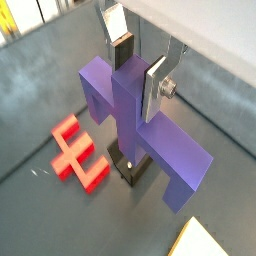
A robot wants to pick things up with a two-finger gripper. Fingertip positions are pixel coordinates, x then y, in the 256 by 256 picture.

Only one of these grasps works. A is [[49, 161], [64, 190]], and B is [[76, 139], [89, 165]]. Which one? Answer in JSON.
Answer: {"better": "B", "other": "off_balance"}

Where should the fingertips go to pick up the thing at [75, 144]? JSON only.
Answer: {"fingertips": [[74, 140], [89, 165]]}

